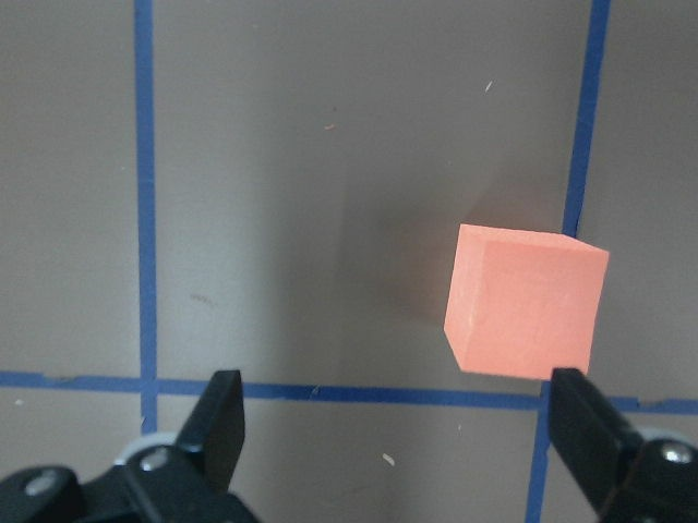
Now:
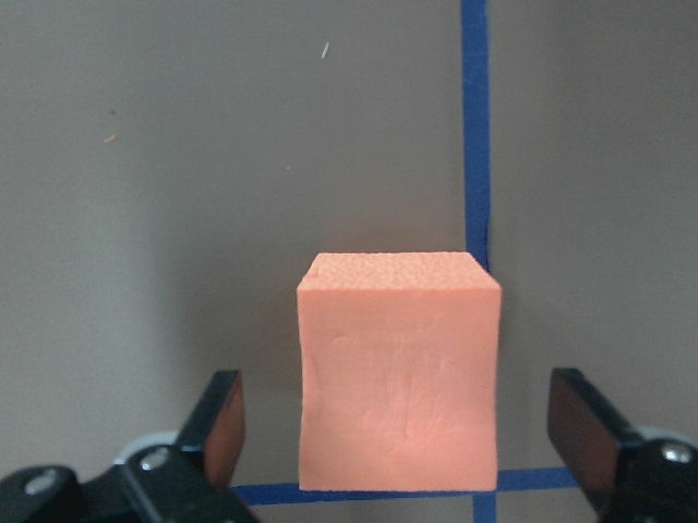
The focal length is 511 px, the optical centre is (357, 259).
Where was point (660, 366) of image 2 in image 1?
[680, 331]
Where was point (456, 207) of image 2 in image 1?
[559, 204]
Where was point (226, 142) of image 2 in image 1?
[409, 139]
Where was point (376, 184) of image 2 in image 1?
[508, 182]
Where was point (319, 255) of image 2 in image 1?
[461, 225]
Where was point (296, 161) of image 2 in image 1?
[455, 159]
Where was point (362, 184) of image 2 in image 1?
[498, 180]
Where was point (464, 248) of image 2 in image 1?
[560, 232]
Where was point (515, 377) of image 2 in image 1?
hidden
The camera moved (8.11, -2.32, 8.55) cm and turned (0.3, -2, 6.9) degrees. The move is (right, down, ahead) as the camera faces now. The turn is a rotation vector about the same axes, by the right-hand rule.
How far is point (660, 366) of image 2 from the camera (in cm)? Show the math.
Match in image 1: (680, 331)
Lens distortion: small
With the camera's turn undone = (680, 331) rotated by (-0.3, 2, -6.9) degrees = (712, 294)
Shift in y = 294 - 366 = -72 px
Pixels from centre = 294 - 259 = 35 px
Depth = (focal length * move down - pixels from centre * move ahead) / shift = (511 * (-2.32) - 35 * 8.55) / (-72) = (-1185.52 - 299.25) / (-72) = -1484.77 / (-72) = 20.6 cm
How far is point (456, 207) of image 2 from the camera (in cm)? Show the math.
Match in image 1: (559, 204)
Lens distortion: small
With the camera's turn undone = (559, 204) rotated by (-0.3, 2, -6.9) degrees = (572, 181)
Shift in x = 572 - 456 = 116 px
Pixels from centre = 572 - 357 = 215 px
Depth = (focal length * move right - pixels from centre * move ahead) / shift = (511 * 8.11 - 215 * 8.55) / 116 = (4144.21 - 1838.25) / 116 = 2305.96 / 116 = 19.9 cm
